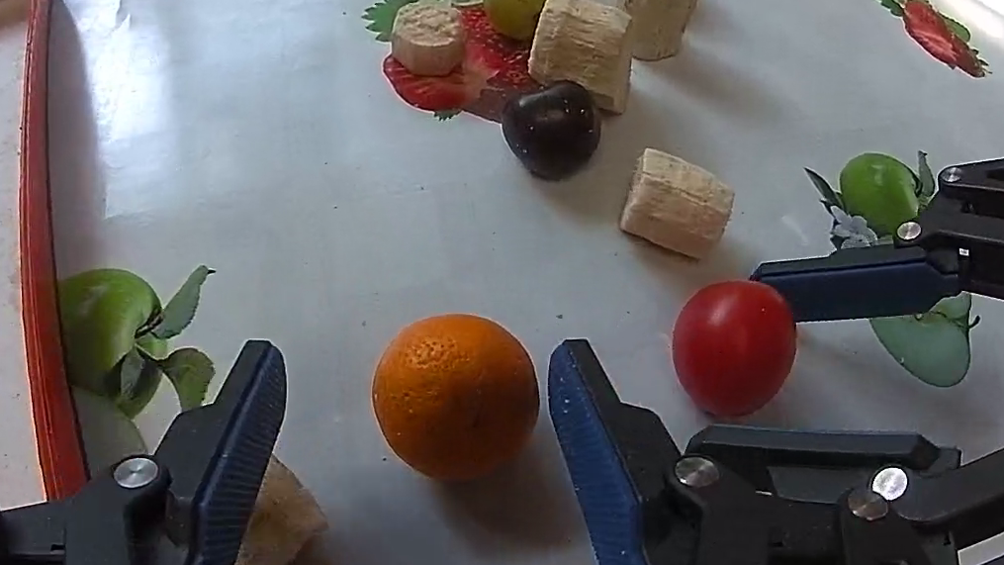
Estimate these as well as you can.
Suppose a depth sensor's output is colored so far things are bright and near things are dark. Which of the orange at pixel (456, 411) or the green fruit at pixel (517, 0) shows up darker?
the orange
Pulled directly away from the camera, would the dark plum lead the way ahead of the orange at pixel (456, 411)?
yes
